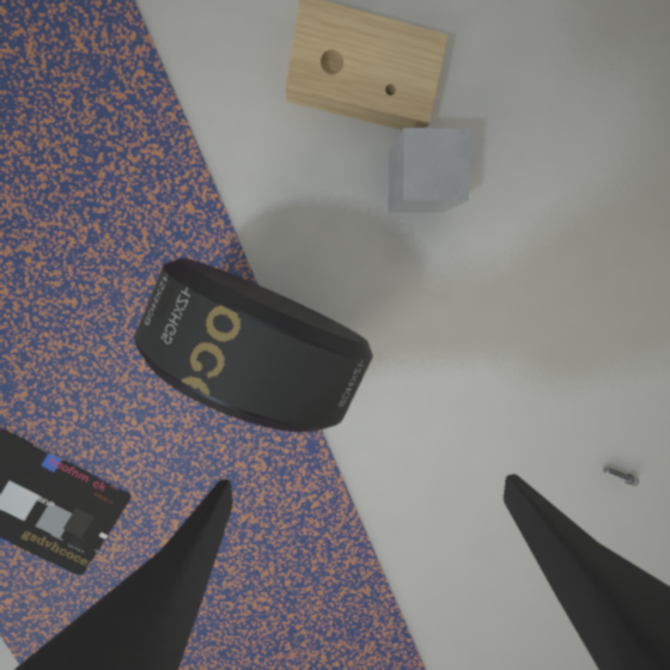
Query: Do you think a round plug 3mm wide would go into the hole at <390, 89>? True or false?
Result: True.
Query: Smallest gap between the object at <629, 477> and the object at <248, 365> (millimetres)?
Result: 167mm.
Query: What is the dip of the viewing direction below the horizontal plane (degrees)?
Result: 81 degrees.
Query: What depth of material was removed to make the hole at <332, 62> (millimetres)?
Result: 7mm.
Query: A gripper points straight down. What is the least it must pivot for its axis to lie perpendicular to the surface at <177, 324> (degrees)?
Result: 34 degrees.
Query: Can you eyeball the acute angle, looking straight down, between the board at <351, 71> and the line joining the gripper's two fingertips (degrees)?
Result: 12 degrees.
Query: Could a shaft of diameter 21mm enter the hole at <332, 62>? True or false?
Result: False.
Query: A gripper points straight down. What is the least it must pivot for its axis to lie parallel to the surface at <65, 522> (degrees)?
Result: 90 degrees.
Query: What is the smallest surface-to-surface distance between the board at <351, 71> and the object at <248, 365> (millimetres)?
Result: 84mm.
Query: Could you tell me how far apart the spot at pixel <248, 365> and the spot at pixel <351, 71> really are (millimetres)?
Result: 141mm.
